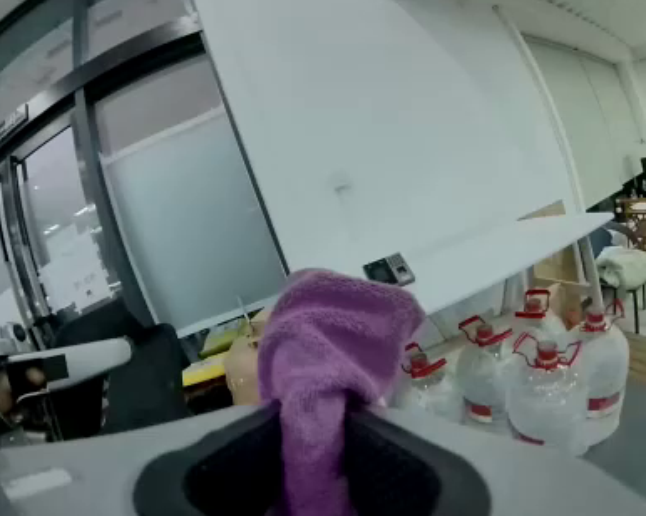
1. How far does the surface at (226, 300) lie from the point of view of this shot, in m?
1.478 m
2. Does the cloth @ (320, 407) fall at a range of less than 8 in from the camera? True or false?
True
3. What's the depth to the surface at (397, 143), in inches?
51.0 in
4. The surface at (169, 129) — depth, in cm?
139.2 cm
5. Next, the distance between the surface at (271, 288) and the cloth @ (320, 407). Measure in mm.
1471 mm
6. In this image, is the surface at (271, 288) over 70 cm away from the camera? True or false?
True
